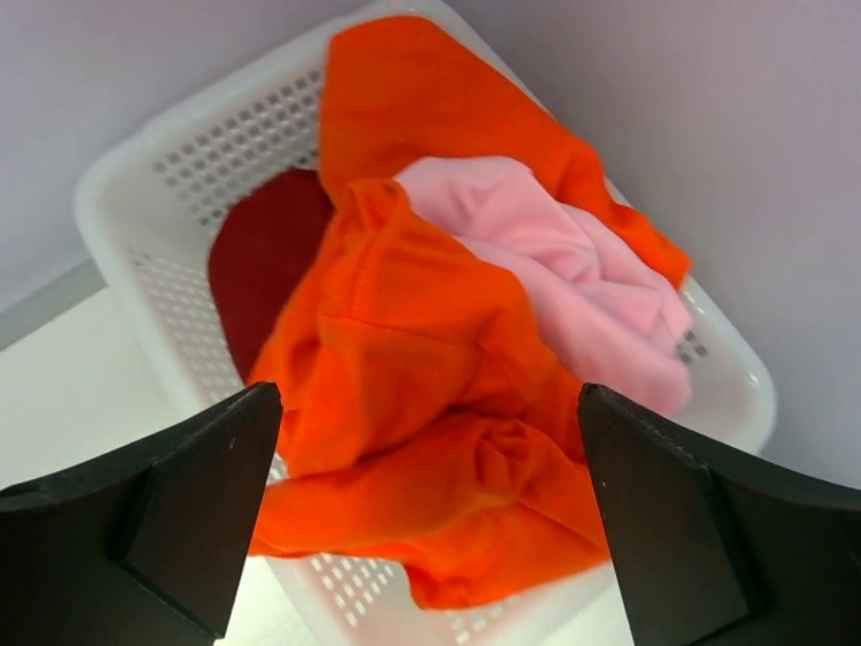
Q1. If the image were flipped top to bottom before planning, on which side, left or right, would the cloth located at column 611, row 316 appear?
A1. right

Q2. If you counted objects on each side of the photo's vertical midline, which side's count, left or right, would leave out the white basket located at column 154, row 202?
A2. right

